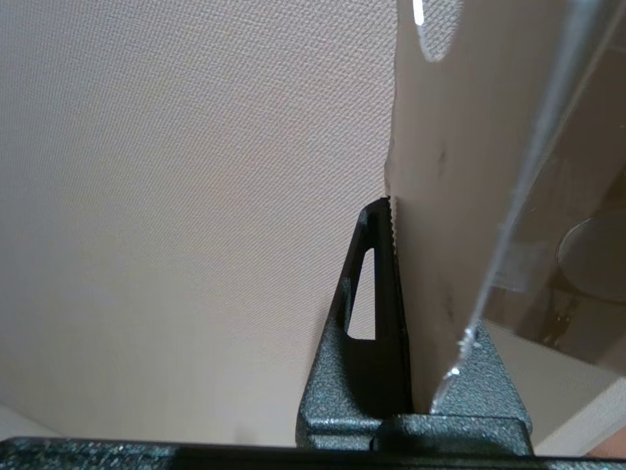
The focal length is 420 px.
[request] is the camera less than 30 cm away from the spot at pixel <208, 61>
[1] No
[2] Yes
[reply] 2
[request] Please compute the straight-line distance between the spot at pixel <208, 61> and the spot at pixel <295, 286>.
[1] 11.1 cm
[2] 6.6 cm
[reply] 1
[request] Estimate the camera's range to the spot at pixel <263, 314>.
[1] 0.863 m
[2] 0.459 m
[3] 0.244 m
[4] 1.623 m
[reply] 3
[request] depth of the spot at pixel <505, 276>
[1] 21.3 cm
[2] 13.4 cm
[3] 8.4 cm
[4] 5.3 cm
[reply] 2
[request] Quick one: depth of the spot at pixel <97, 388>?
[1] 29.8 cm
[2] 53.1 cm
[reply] 2
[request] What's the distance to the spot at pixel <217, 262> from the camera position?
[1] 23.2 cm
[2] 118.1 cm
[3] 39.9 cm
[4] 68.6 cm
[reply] 1
